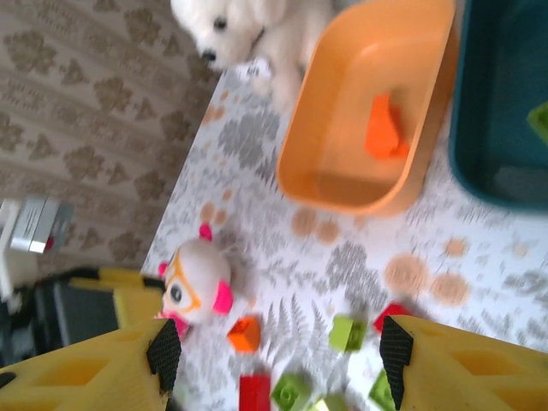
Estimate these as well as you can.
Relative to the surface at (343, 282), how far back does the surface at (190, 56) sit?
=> approx. 33.5cm
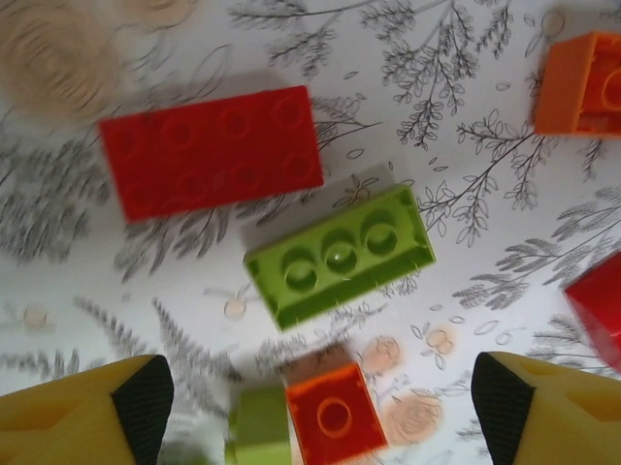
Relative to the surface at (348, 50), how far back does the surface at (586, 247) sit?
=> approx. 3.2cm
